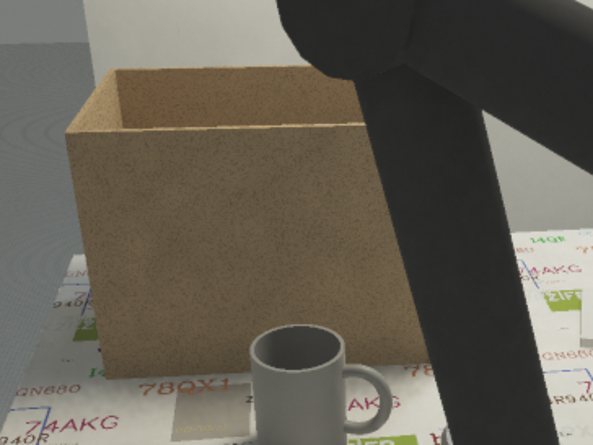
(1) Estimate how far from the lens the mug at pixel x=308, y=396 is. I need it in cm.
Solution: 66.0 cm.
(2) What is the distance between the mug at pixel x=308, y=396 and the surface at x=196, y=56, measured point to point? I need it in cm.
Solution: 76.7 cm.
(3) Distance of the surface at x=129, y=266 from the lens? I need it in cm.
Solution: 77.7 cm.
